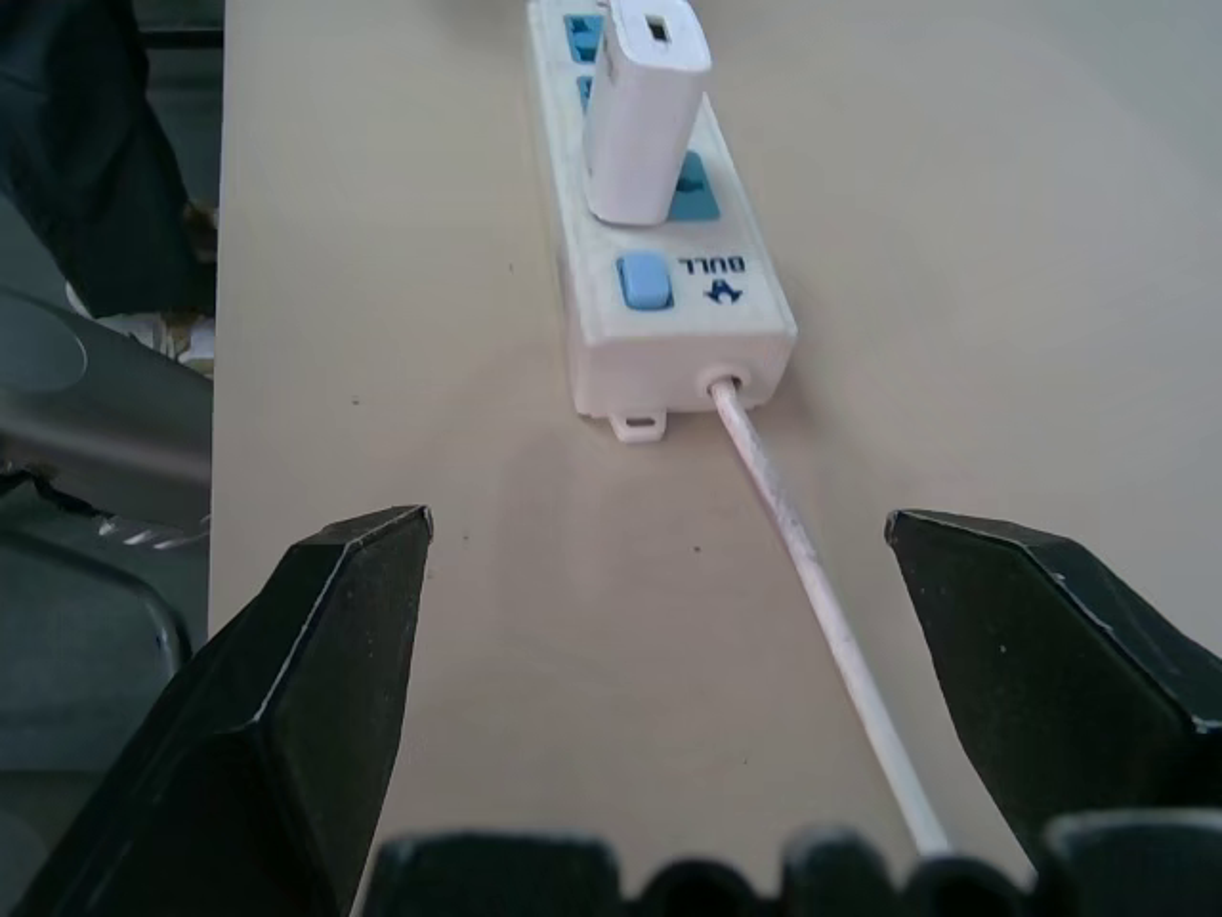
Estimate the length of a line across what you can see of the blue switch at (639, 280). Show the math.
Physical span: about 1.2 cm
Edge pixels: (619, 280), (669, 280)
Apparent span = 669 - 619 = 50 px
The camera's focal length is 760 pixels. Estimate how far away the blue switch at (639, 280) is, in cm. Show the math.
Distance from the camera = focal length * physical span / apparent span = 760 * 1.2 / 50 = 18.2 cm
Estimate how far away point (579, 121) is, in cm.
22.8
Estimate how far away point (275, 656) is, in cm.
6.2
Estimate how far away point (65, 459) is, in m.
0.411
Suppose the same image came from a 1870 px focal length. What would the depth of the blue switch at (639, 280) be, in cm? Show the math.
Distance from the camera = focal length * physical span / apparent span = 1870 * 1.2 / 50 = 44.9 cm
